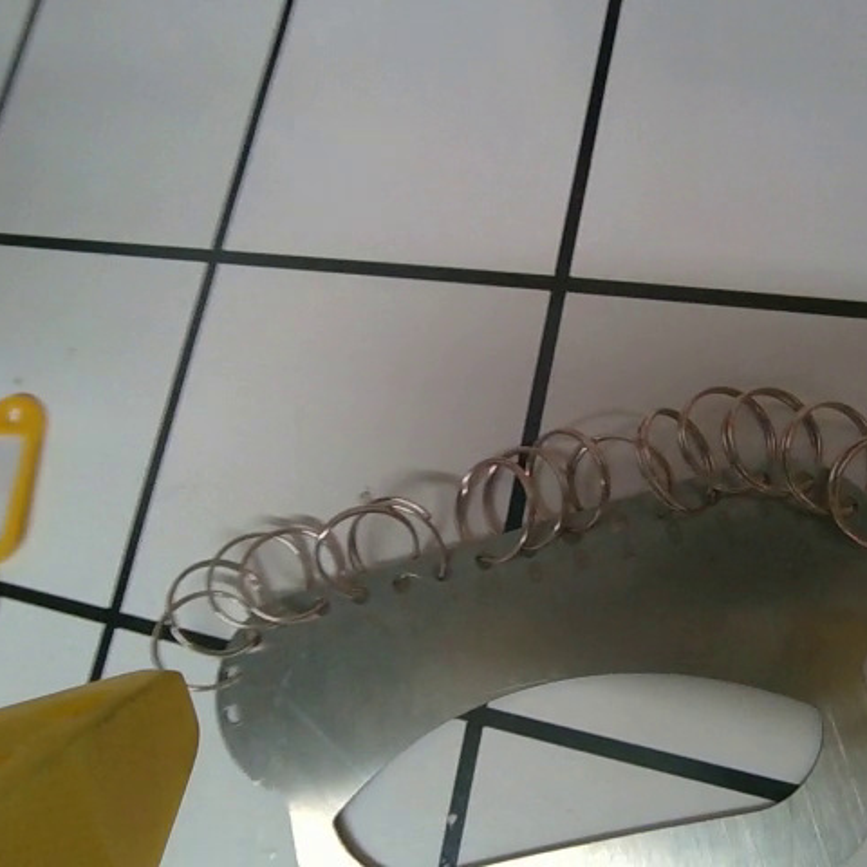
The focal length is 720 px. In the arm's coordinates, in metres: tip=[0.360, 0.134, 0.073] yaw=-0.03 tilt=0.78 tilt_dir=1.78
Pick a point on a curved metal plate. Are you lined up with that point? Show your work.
Curved metal plate: at (671, 580)
Spot straight below the gripper: (605, 683)
Error right in the image ~ 0.014 m
Error up in the image ~ 0.020 m
Image right, in the arm's axes = (cos(yaw), sin(yaw)) = (cos(-0.03), sin(-0.03)) = (1.000, -0.030)
Image up, in the arm's axes = (-sin(yaw), cos(yaw)) = (0.030, 1.000)
Move = error right * image right + error up * image up = 0.014 * (1.000, -0.030) + 0.020 * (0.030, 1.000) = (0.015, 0.020) m
New position = tip + move = (0.360, 0.134) + (0.015, 0.020) = (0.375, 0.154) m
Distance to move = sqrt(0.015**2 + 0.020**2) = 0.025 m
Lined up (within 0.02 m)? 0.025 >= 0.02, so no
